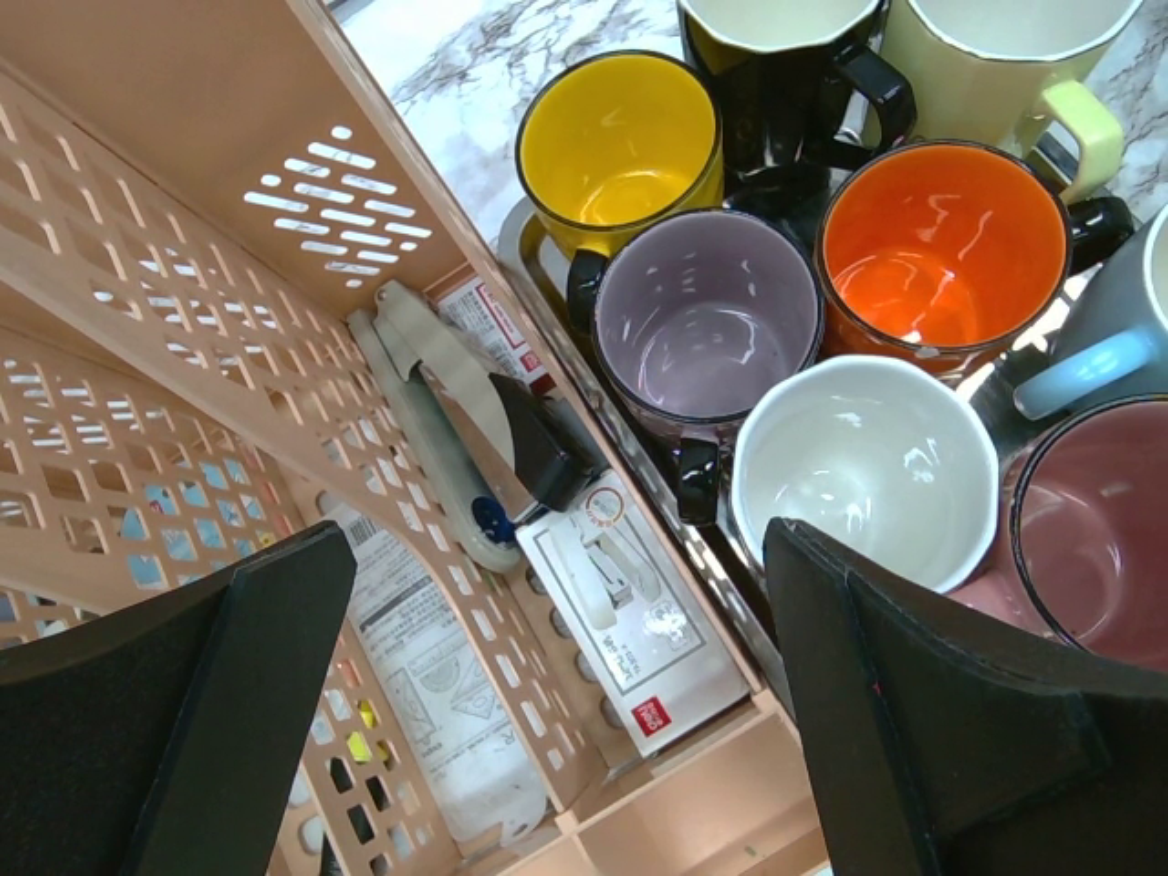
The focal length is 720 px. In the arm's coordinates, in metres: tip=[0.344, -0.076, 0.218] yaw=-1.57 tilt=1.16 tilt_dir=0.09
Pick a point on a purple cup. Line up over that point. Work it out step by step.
Purple cup: at (707, 314)
Where the gripper would land: (649, 593)
Error right in the image ≈ 0.030 m
Error up in the image ≈ 0.134 m
Image right, in the arm's axes = (cos(yaw), sin(yaw)) = (cos(-1.57), sin(-1.57)) = (0.001, -1.000)
Image up, in the arm's axes = (-sin(yaw), cos(yaw)) = (1.000, 0.001)
Move = error right * image right + error up * image up = 0.030 * (0.001, -1.000) + 0.134 * (1.000, 0.001) = (0.134, -0.030) m
Goal = tip + move = (0.344, -0.076) + (0.134, -0.030) = (0.478, -0.106) m
Length of the move = sqrt(0.134^2 + (-0.030)^2) = 0.137 m
Lined up before moving (within 0.02 m)? 0.137 >= 0.02, so no
